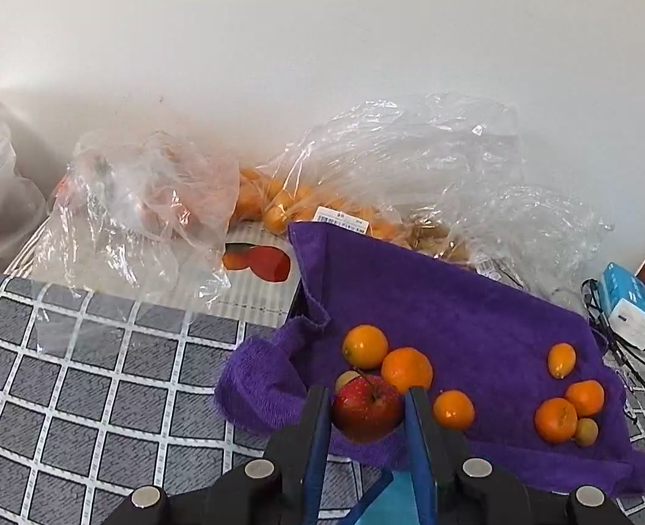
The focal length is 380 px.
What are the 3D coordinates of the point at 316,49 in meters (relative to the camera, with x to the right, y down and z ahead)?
(-0.013, -0.241, 0.380)

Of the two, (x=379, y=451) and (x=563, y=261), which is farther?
(x=563, y=261)

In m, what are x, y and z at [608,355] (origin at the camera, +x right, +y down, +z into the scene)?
(0.379, 0.116, 0.384)

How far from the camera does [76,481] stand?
0.520ft

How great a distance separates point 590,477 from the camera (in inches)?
8.13

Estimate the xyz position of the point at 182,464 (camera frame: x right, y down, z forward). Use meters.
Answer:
(-0.087, 0.116, 0.190)

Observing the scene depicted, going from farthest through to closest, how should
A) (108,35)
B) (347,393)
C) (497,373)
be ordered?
(108,35) > (497,373) > (347,393)

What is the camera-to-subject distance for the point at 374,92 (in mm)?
408

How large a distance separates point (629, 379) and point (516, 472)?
0.30m

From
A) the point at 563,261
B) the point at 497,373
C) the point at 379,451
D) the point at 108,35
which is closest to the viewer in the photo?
the point at 379,451

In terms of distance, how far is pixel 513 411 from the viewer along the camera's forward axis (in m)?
0.28

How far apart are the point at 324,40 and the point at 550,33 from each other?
28.0 centimetres

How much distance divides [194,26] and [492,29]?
1.128 ft

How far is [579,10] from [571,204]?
0.886ft

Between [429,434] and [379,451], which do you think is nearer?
[429,434]

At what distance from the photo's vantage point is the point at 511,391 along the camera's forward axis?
0.29m

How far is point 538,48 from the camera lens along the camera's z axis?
0.36 meters

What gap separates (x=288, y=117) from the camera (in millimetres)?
425

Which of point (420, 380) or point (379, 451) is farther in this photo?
point (420, 380)

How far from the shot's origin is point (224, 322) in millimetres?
280

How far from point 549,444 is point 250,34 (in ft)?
1.68

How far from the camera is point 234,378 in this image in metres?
0.22

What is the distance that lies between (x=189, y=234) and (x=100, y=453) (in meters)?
0.18
